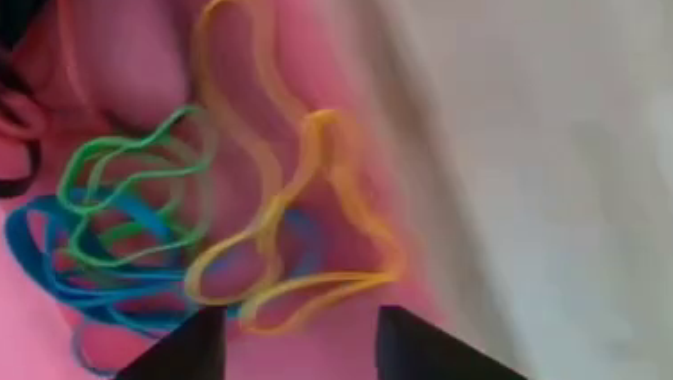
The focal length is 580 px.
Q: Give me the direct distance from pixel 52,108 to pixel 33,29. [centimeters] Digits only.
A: 3
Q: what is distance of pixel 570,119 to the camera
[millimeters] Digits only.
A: 240
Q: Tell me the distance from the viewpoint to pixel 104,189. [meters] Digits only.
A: 0.23
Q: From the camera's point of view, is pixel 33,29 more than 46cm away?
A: Nope.
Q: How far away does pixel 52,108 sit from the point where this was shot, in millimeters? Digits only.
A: 232
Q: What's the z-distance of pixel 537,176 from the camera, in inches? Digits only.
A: 10
